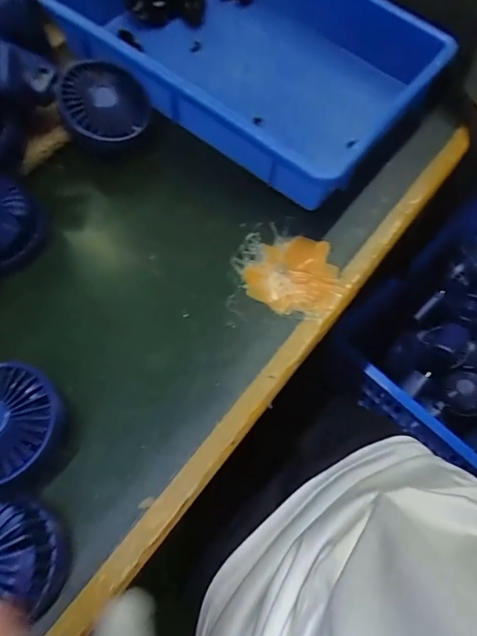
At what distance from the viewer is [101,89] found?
440 millimetres

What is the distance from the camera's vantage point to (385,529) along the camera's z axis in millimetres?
315

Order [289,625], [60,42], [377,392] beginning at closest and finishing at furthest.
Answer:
[289,625], [60,42], [377,392]

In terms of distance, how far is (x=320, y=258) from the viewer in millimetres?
416

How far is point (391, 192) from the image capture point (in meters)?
0.46

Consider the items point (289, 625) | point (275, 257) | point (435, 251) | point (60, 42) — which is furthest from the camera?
point (435, 251)

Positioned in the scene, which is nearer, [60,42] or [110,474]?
[110,474]

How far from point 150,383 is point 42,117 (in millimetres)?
298

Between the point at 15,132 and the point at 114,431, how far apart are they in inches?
11.96

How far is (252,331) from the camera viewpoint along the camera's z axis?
385mm

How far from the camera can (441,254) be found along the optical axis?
35.15 inches

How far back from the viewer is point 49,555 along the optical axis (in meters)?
0.28

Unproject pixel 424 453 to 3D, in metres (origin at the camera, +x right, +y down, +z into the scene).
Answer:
(0.209, 0.153, 0.482)

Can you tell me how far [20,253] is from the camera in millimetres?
405

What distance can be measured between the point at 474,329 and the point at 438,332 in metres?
0.07

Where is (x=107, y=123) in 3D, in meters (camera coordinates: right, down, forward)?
(-0.128, -0.190, 0.446)

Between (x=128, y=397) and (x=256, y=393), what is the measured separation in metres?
0.11

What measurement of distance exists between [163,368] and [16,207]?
0.19 metres

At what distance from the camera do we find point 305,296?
0.40 m

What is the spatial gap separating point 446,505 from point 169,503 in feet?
0.75

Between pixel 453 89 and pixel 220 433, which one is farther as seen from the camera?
pixel 453 89

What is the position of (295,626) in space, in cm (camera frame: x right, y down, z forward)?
(4.4, 23.9, 32.7)

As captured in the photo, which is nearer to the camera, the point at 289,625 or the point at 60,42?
the point at 289,625
